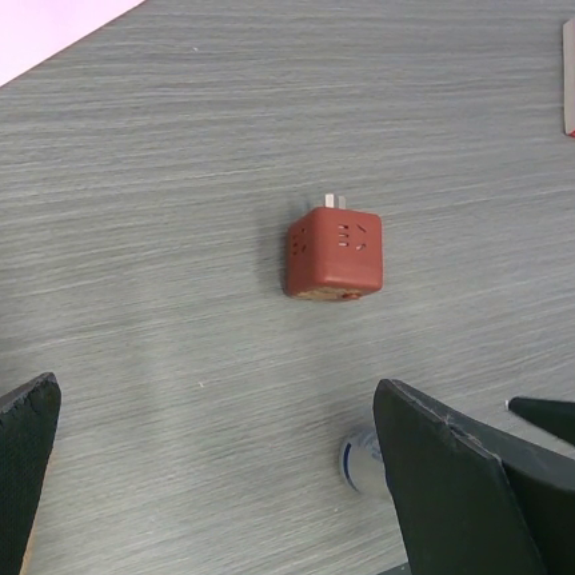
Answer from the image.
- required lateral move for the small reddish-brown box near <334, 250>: right
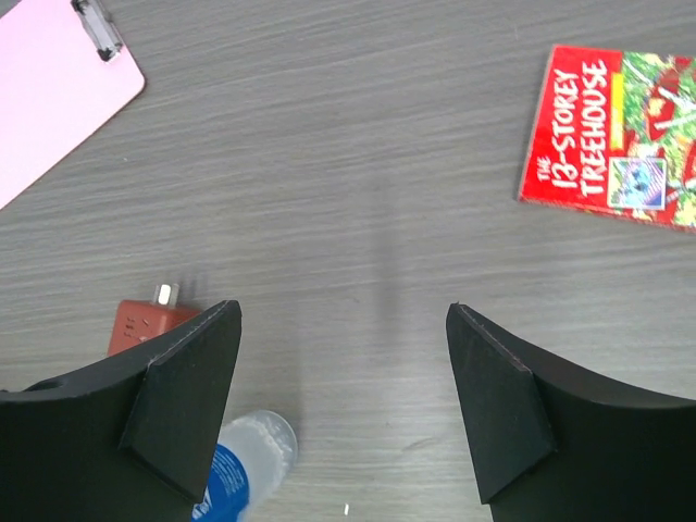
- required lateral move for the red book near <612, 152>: right
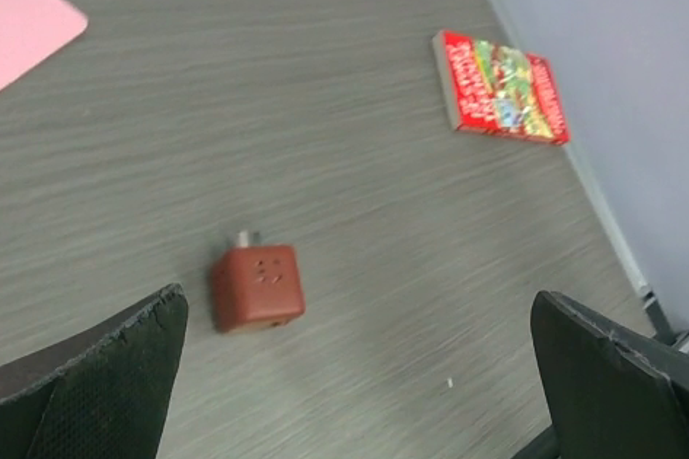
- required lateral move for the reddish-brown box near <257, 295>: left
